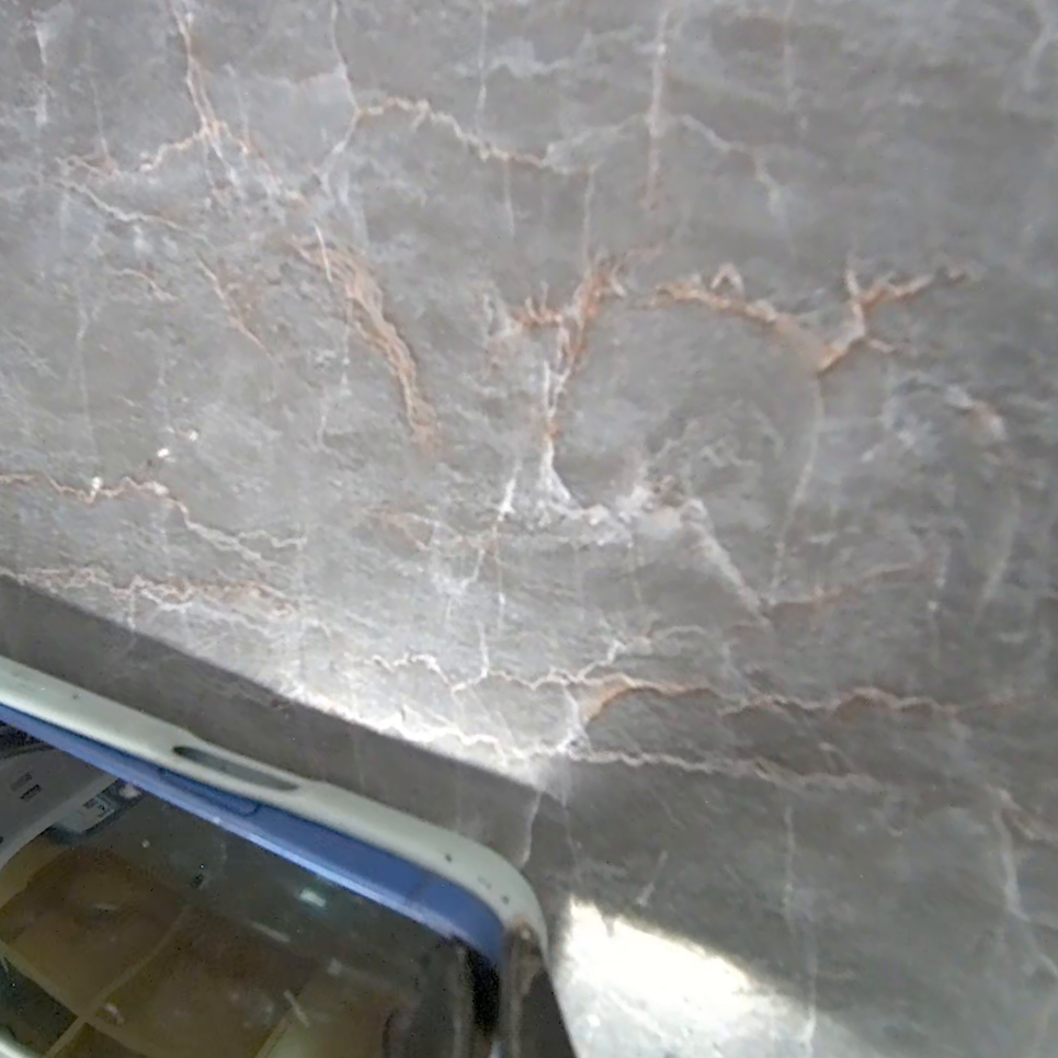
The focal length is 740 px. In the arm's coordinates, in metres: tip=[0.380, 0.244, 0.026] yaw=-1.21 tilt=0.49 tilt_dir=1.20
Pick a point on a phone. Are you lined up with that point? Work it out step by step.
Phone: at (159, 910)
Where the gripper would land: (513, 920)
Gap right in the image ≈ -0.068 m
Gap up in the image ≈ -0.014 m
Image right, in the arm's axes = (cos(yaw), sin(yaw)) = (cos(-1.21), sin(-1.21)) = (0.353, -0.936)
Image up, in the arm's axes = (-sin(yaw), cos(yaw)) = (0.936, 0.353)
Move = gap right * image right + gap up * image up = -0.068 * (0.353, -0.936) + (-0.014) * (0.936, 0.353) = (-0.037, 0.059) m
Target = tip + move = (0.380, 0.244) + (-0.037, 0.059) = (0.343, 0.303) m
Distance to move = sqrt((-0.037)^2 + 0.059^2) = 0.070 m
Lined up (within 0.02 m)? 0.070 >= 0.02, so no
